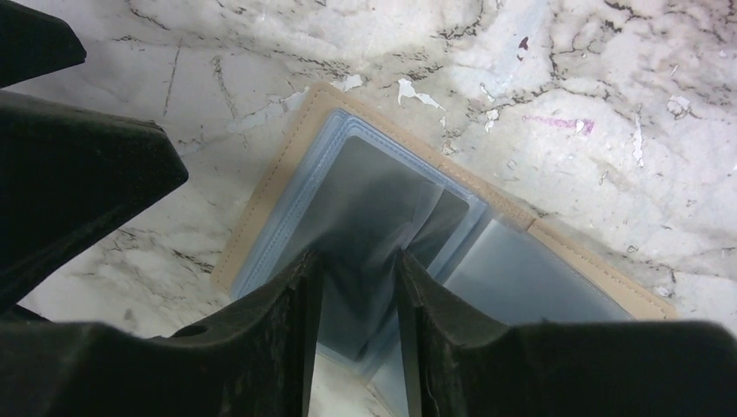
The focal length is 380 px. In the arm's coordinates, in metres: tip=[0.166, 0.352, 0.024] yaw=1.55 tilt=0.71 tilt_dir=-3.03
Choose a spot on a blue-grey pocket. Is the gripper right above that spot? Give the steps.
Blue-grey pocket: at (375, 191)
Where the gripper would land: (362, 249)
Error right in the picture ≈ 0.006 m
Error up in the picture ≈ 0.025 m
Picture right, in the arm's axes = (cos(yaw), sin(yaw)) = (cos(1.55), sin(1.55)) = (0.021, 1.000)
Picture up, in the arm's axes = (-sin(yaw), cos(yaw)) = (-1.000, 0.021)
Move = error right * picture right + error up * picture up = 0.006 * (0.021, 1.000) + 0.025 * (-1.000, 0.021) = (-0.025, 0.007) m
New position = tip + move = (0.166, 0.352) + (-0.025, 0.007) = (0.141, 0.359) m
Length of the move = sqrt((-0.025)^2 + 0.007^2) = 0.026 m
Lined up (within 0.02 m)? 0.026 >= 0.02, so no
